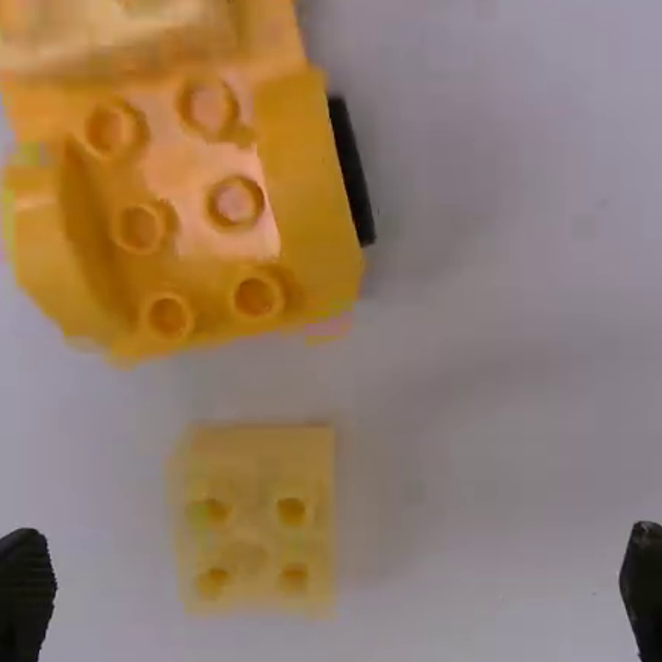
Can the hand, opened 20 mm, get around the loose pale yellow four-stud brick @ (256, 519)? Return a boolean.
False
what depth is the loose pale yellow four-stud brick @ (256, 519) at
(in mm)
121
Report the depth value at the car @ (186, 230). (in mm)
100
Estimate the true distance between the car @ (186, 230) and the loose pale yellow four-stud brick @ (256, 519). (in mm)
59
